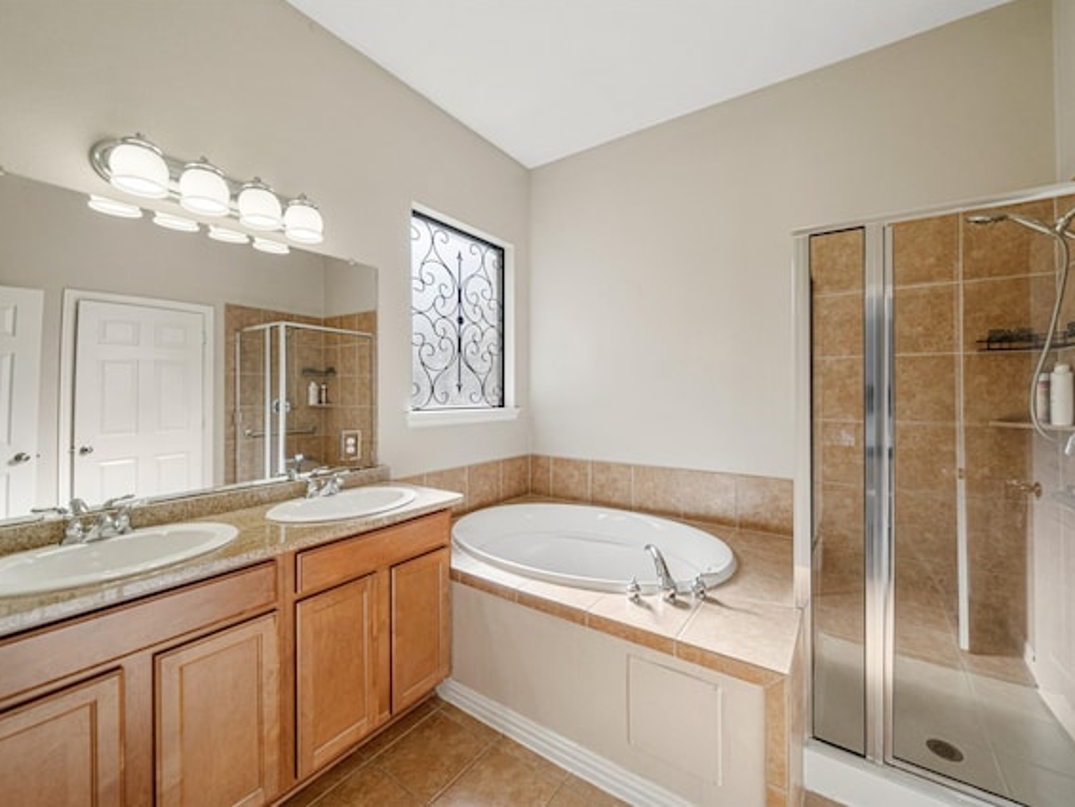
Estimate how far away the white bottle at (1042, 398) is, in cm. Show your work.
Opposite edges: (1043, 372), (1042, 424)
Physical size ≈ 16.5 cm
Size in the image = sqrt((1043 - 1042)^2 + (424 - 372)^2) = 52 px
Focal length ≈ 420 px
Distance from the camera = focal length * physical size / size in the image = 420 * 16.5 / 52 = 133.3 cm
